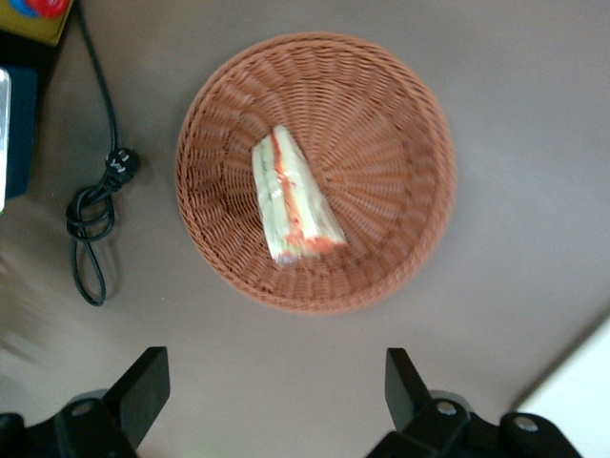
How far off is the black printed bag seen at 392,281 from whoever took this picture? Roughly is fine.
not visible
How much distance separates the camera from the round reddish-brown wicker basket seen at 411,115? Roughly is fine.
about 37cm
At which pixel can you see a plug, and how far away, in centimetres?
122,164, 44cm
Range to the sandwich seen at 294,201? Roughly is fine.
about 34cm
